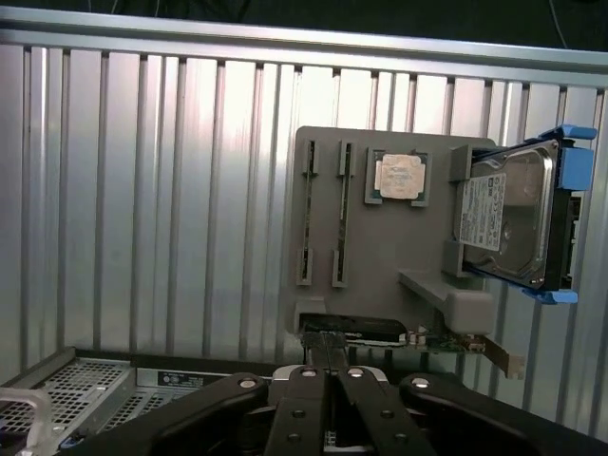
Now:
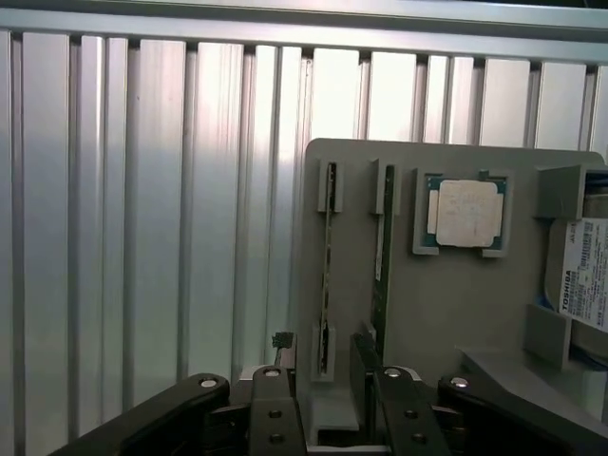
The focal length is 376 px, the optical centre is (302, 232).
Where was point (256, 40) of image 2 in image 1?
[263, 60]
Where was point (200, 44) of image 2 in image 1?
[227, 61]
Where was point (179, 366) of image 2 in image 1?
[207, 279]
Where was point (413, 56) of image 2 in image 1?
[369, 72]
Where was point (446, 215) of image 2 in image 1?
[386, 177]
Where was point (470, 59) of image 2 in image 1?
[407, 75]
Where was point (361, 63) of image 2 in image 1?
[334, 76]
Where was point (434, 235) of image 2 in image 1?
[379, 190]
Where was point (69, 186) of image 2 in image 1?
[136, 155]
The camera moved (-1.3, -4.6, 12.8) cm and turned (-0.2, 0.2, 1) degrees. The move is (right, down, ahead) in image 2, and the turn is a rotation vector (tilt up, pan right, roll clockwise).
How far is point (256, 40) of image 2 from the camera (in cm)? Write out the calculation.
Same point in image 1: (263, 60)
Lens distortion: small
Corrected for the turn = (263, 60) rotated by (0.2, -0.2, -1) degrees = (259, 59)
Shift in y = 59 - 40 = 19 px
Pixels from centre = 59 - 232 = -173 px
Depth = (focal length * move down - pixels from centre * move ahead) / shift = (376 * (-4.6) - (-173) * 12.8) / 19 = (-1729.6 - (-2214.4)) / 19 = 484.8 / 19 = 25.5 cm
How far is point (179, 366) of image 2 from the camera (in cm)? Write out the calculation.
Same point in image 1: (207, 279)
Lens distortion: small
Corrected for the turn = (207, 279) rotated by (0.2, -0.2, -1) degrees = (206, 279)
Shift in y = 279 - 366 = -87 px
Pixels from centre = 279 - 232 = 47 px
Depth = (focal length * move down - pixels from centre * move ahead) / shift = (376 * (-4.6) - 47 * 12.8) / (-87) = (-1729.6 - 601.6) / (-87) = -2331.2 / (-87) = 26.8 cm
